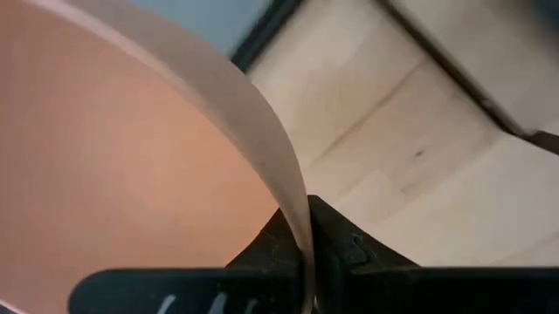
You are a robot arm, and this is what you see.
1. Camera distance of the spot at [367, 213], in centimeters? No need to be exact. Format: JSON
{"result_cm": 27}
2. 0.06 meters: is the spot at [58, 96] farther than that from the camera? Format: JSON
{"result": true}
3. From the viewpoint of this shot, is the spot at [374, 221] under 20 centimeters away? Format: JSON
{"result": false}
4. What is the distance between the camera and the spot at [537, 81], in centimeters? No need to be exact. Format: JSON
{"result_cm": 19}
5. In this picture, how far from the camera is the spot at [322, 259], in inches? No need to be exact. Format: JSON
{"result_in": 3}
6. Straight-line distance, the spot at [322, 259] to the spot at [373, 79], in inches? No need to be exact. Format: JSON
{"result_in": 8}
